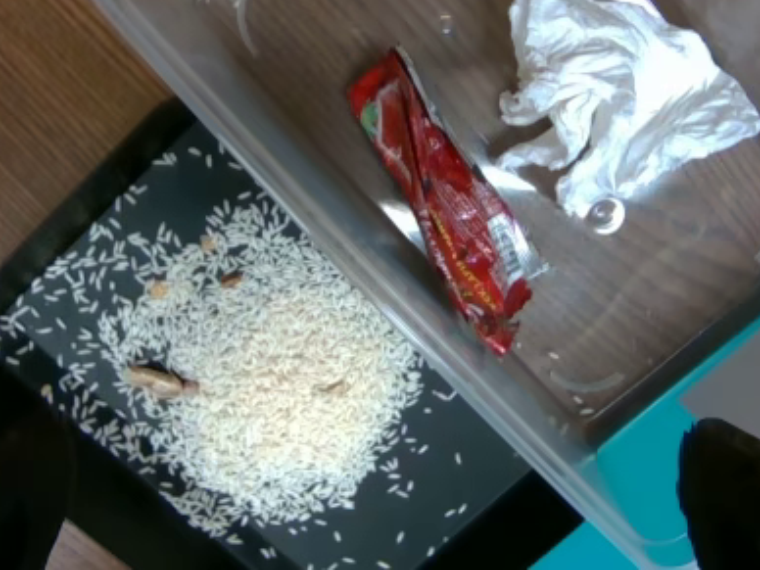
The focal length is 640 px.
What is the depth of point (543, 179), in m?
0.310
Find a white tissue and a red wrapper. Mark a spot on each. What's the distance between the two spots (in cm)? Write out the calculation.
White tissue: pixel (633, 91), depth ≈ 24.6 cm
Red wrapper: pixel (480, 253), depth ≈ 29.0 cm
Gap across the image ≈ 8.4 cm
Depth gap = 29.0 - 24.6 = 4.4 cm
Straight-line distance = sqrt(gap across the image^2 + depth gap^2) = sqrt(8.4^2 + 4.4^2) = 9.5 cm
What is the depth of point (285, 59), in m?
0.294
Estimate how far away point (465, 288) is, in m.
0.277
